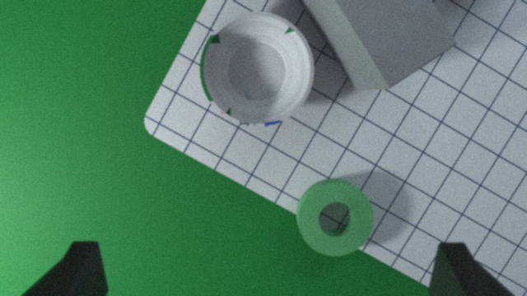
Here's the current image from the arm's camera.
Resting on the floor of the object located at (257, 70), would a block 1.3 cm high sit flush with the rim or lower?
Yes.

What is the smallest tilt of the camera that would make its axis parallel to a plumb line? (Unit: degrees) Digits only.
7

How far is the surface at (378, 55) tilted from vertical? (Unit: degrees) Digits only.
90

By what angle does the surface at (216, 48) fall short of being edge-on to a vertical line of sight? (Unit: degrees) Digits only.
34

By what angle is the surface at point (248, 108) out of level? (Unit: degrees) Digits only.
54

